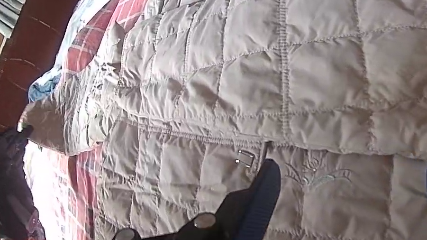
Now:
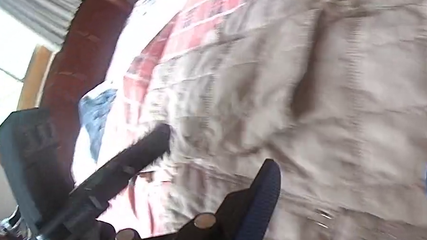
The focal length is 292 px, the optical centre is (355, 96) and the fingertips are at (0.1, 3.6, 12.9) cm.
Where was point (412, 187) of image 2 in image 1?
[336, 113]
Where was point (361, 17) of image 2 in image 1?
out of view
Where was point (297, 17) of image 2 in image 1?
out of view
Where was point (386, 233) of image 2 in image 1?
[310, 166]
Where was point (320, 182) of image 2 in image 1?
[244, 115]
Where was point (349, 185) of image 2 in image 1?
[274, 116]
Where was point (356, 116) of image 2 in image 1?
[282, 48]
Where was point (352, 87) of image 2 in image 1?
[279, 22]
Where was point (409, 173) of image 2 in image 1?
[333, 100]
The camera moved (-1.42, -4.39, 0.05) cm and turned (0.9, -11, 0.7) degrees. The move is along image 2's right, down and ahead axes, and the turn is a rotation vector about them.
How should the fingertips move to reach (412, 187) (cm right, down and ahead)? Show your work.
Same point in image 1: (336, 113)
Lens distortion: small
Without the rotation = (336, 113) rotated by (-0.9, 11, -0.7) degrees = (393, 118)
Parallax in y = 118 - 187 = -69 px
Pixels from centre = 118 - 96 = 22 px
Depth = (focal length * move down - pixels from centre * move ahead) / parallax = (292 * (-4.39) - 22 * 0.05) / (-69) = (-1281.88 - 1.1) / (-69) = -1282.98 / (-69) = 18.6 cm
Right of the camera ≈ 3.8 cm
Down from the camera ≈ 6.1 cm
Offset = (right, down, depth) - fingertips = (3.8, 6.1, 18.6) - (0.1, 3.6, 12.9) = (3.7, 2.5, 5.7) cm
Would the fingertips close on that exact spot? no
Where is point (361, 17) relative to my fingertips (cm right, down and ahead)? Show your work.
Same point in image 1: out of view, so can't triangulate
Depth ≈ 24.1 cm
Right of the camera = (x - centre x) * depth / focal length = (361 - 355) * 24.1 / 292 = 0.5 cm
Down from the camera = (y - centre y) * depth / focal length = (17 - 96) * 24.1 / 292 = -6.5 cm
Offset = (right, down, depth) - fingertips = (0.5, -6.5, 24.1) - (0.1, 3.6, 12.9) = (0.4, -10.1, 11.2) cm
Would the fingertips close on that exact spot? no
